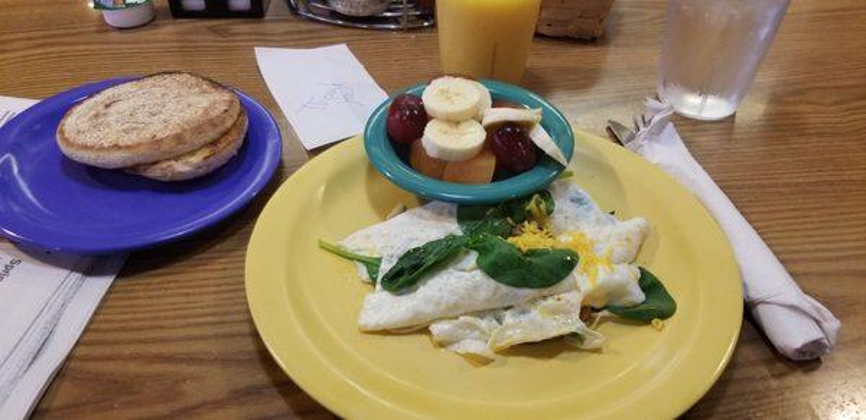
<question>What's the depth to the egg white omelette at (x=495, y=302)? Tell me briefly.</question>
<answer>Maybe 412 mm.</answer>
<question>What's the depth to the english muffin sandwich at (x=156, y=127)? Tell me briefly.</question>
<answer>Maybe 487 mm.</answer>
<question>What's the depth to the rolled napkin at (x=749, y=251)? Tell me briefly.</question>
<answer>Maybe 451 mm.</answer>
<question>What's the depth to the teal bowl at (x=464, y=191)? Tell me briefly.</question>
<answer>Maybe 443 mm.</answer>
